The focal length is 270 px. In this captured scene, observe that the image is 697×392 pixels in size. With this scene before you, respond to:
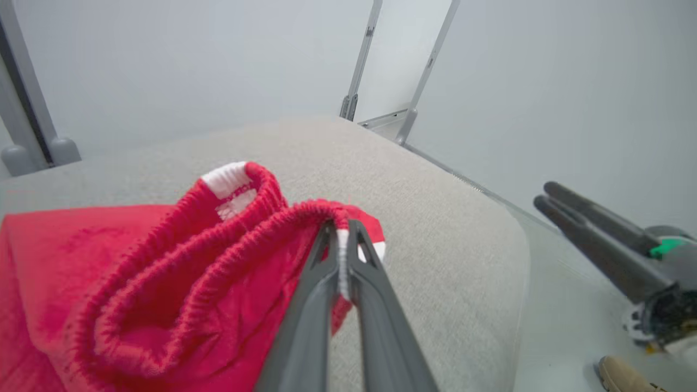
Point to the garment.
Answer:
[136,283]

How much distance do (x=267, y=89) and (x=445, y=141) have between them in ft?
2.314

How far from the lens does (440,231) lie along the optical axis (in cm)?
36.6

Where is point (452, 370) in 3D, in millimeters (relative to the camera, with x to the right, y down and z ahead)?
(87, 138, 222)

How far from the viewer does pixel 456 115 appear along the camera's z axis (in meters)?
1.020

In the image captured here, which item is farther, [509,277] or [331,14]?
[331,14]

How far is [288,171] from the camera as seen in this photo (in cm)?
35.2

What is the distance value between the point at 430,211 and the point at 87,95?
0.699 meters

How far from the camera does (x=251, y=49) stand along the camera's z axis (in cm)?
74.0

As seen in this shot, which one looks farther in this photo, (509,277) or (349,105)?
(349,105)

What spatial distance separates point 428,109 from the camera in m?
1.112

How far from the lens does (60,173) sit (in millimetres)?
242

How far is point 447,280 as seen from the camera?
298 mm

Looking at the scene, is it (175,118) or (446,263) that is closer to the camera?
(446,263)

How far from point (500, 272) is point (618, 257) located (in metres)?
0.217

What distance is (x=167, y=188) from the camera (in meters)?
0.264

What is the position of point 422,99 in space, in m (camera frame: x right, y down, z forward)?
(0.305, -0.452, 1.118)

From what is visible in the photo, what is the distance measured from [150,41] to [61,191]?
1.615 feet
